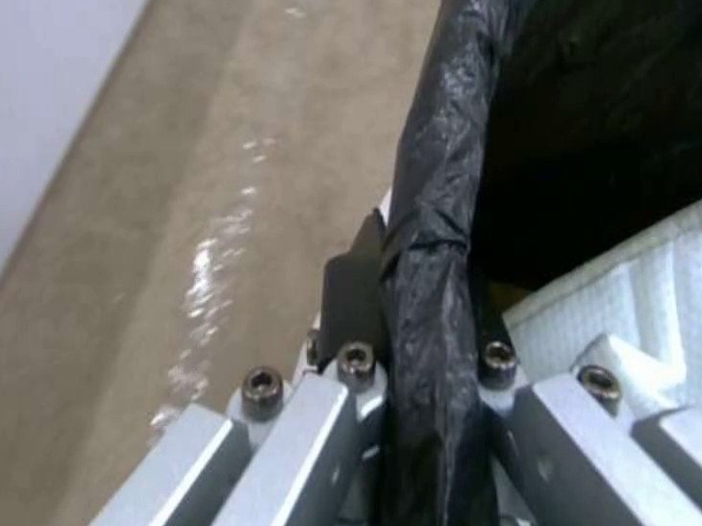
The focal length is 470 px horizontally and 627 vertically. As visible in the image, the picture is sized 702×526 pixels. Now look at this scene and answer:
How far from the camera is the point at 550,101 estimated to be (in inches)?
7.17

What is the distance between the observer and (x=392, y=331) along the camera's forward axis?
0.323 feet

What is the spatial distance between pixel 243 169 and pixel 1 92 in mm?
259

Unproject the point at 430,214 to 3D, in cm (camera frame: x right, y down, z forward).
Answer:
(1.8, -0.8, 10.3)

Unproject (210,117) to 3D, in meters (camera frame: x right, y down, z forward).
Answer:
(-0.192, -0.149, 0.642)

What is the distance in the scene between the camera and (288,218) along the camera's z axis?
0.592 metres

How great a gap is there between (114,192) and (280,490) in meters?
0.586

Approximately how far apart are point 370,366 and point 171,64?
26.48 inches

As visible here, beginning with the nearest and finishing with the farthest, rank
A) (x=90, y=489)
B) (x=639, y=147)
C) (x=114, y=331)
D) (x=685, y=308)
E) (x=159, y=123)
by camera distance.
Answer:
(x=685, y=308) → (x=639, y=147) → (x=90, y=489) → (x=114, y=331) → (x=159, y=123)

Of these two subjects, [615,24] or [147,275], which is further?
[147,275]

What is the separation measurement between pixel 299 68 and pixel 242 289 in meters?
0.289

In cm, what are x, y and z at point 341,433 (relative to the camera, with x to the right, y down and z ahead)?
(-0.2, 2.3, 8.4)

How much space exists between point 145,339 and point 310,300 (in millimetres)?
182

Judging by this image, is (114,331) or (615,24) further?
(114,331)

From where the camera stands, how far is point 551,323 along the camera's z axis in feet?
0.606

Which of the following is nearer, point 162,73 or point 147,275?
point 147,275

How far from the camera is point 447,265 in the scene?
0.330ft

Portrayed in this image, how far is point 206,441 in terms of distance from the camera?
0.260 ft

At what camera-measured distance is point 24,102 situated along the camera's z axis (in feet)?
1.624

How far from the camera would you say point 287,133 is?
0.647 meters

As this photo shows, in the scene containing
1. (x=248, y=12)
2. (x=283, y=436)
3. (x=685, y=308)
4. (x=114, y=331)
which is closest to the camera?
(x=283, y=436)

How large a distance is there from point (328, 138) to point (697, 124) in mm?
502

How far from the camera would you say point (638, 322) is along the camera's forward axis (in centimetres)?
17.2
